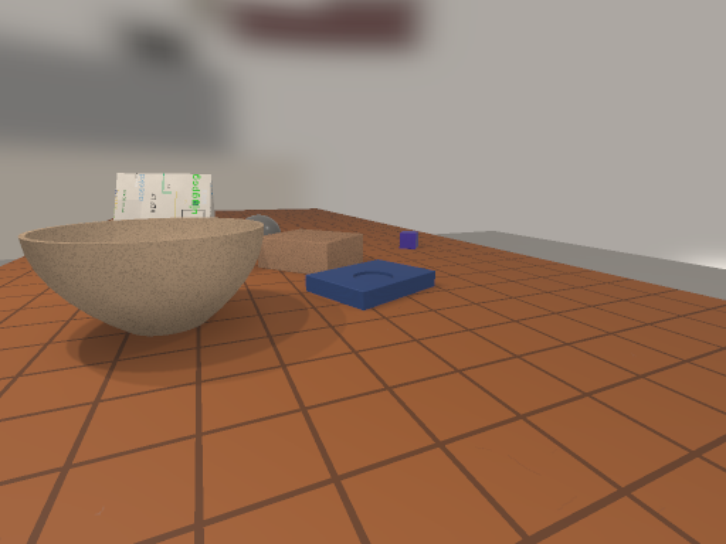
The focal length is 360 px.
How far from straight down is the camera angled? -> ~76 degrees
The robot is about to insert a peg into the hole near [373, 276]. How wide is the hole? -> ~4.4 cm
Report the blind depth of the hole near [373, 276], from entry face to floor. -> ~0.3 cm
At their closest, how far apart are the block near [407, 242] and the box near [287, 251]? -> ~13.6 cm
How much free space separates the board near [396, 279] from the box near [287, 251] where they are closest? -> ~2.9 cm
